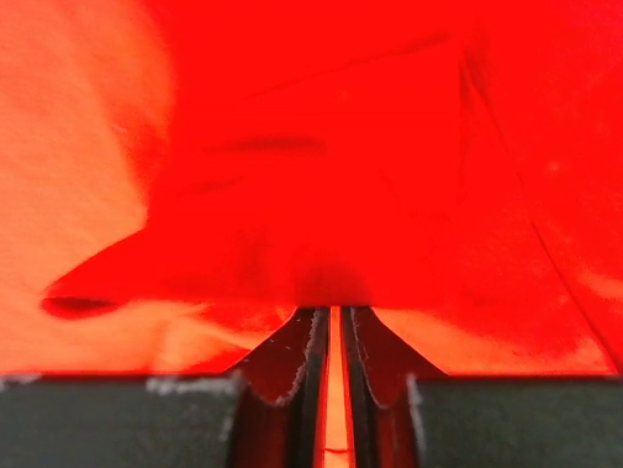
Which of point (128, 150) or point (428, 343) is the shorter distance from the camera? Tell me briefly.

I'd say point (128, 150).

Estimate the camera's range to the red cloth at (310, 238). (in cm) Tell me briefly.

The camera is 14.5 cm from the red cloth at (310, 238).

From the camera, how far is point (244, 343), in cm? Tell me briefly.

Roughly 16.9 cm.

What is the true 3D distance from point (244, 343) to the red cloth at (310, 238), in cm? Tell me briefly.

Straight line: 4.9 cm.

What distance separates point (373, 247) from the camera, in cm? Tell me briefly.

Depth: 14.3 cm.

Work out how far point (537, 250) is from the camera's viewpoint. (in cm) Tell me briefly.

I'd estimate 13.7 cm.

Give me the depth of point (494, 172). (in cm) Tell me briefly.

The depth is 12.6 cm.

